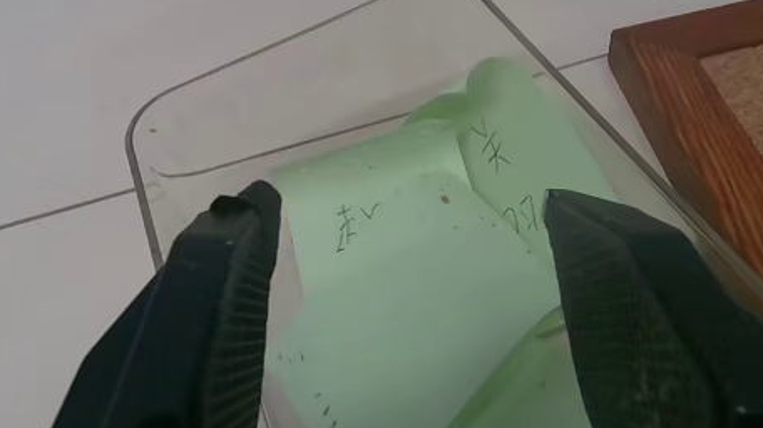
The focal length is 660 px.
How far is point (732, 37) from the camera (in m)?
0.21
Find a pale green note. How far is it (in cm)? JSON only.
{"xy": [385, 351], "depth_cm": 16.8}
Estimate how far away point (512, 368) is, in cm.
15.8
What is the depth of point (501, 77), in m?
0.21
